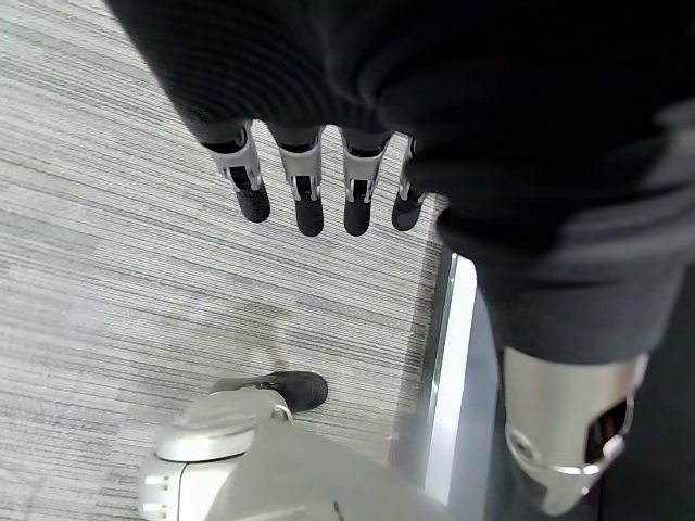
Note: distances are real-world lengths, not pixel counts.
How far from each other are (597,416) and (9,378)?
2.093 ft

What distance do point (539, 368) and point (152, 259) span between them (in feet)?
1.813

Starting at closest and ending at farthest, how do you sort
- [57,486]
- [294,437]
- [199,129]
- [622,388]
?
1. [622,388]
2. [199,129]
3. [294,437]
4. [57,486]

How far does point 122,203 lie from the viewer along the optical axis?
0.502 meters

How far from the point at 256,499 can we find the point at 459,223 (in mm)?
119

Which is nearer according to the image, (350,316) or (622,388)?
(622,388)

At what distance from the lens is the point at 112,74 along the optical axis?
523 mm

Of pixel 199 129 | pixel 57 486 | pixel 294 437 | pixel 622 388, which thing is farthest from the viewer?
pixel 57 486

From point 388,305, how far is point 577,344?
1.726 feet

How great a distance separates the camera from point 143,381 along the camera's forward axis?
481mm

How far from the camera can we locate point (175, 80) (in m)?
0.072

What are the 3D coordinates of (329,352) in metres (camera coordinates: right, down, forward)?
(-0.042, 0.117, 0.550)

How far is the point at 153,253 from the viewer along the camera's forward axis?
506 millimetres

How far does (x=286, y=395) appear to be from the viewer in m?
0.475

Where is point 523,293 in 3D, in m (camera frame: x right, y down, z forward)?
(0.030, 0.002, 0.061)

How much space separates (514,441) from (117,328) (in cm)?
54.8

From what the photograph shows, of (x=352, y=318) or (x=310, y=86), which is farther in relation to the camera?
(x=352, y=318)

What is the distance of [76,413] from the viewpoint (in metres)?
0.457

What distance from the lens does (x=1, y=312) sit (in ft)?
1.480

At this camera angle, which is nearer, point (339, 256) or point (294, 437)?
point (294, 437)

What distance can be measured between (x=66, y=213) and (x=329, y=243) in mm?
379

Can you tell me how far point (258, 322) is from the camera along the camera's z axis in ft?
1.738

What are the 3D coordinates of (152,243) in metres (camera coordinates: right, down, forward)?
(-0.301, -0.054, 0.507)
